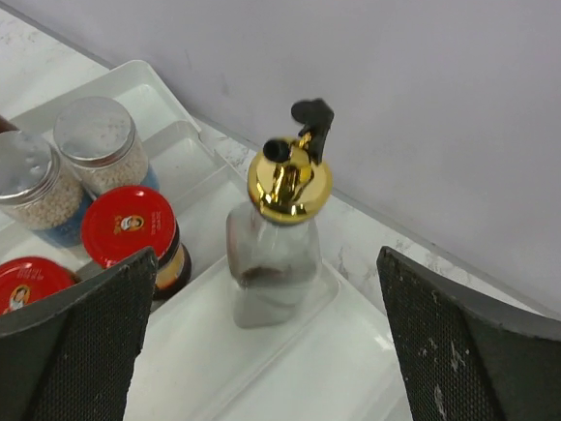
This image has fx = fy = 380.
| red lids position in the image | 127,226 |
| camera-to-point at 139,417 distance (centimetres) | 33.8 |
